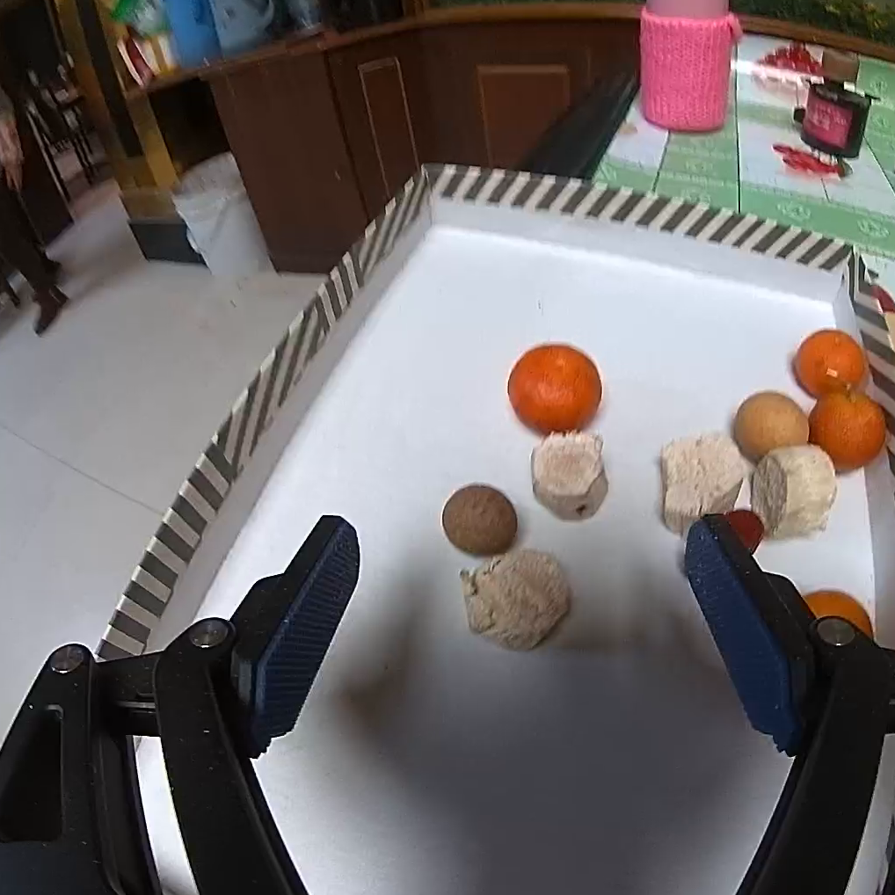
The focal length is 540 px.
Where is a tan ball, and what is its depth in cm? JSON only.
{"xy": [770, 425], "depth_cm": 17.0}
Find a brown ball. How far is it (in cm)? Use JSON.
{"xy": [480, 520], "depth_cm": 15.4}
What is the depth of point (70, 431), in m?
1.218
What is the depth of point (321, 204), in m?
1.398
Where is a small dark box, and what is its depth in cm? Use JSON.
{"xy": [834, 120], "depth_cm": 35.9}
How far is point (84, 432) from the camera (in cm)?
121.0
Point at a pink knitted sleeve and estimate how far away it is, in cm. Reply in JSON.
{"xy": [687, 36], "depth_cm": 34.3}
